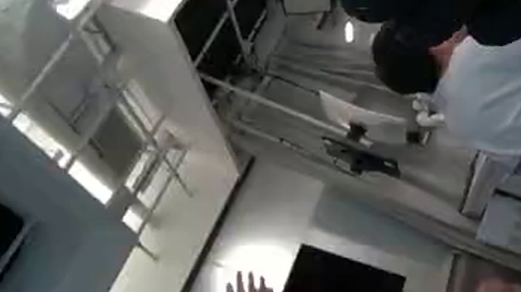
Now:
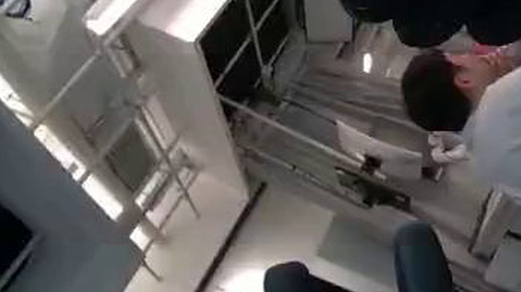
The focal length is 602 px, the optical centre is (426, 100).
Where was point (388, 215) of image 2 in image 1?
[378, 181]
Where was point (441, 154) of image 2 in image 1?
[426, 118]
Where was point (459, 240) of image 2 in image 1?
[449, 201]
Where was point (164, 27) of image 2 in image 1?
[137, 8]
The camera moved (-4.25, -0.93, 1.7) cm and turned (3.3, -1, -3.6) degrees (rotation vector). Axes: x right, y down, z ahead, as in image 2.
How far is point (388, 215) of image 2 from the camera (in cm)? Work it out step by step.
Same point in image 1: (378, 181)
Lens distortion: small
Corrected for the turn = (378, 181) rotated by (-3.3, 1, 3.6) degrees = (382, 214)
Shift in x = 382 - 388 = -6 px, too small to triangulate
Estimated depth ~ 436.4 cm
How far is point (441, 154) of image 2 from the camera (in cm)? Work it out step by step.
Same point in image 1: (426, 118)
Lens distortion: small
Corrected for the turn = (426, 118) rotated by (-3.3, 1, 3.6) degrees = (434, 153)
Shift in x = 434 - 441 = -7 px, too small to triangulate
Estimated depth ~ 424.5 cm
